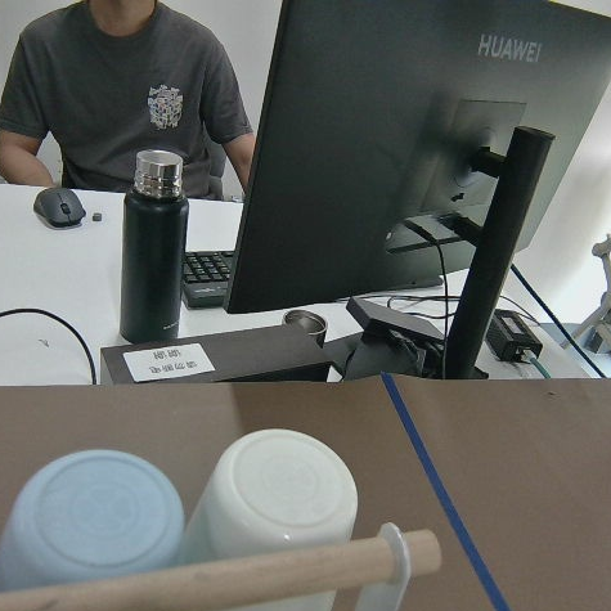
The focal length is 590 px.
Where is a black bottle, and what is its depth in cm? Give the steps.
Location: (155, 224)
Edges: (123, 245), (183, 249)
Apparent size = sqrt((183 - 123)^2 + (249 - 245)^2) = 60 px
True size: about 6.5 cm
Distance from the camera = focal length * true size / apparent size = 590 * 6.5 / 60 = 63.9 cm
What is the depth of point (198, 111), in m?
1.400
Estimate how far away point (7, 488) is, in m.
0.392
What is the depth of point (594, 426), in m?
0.571
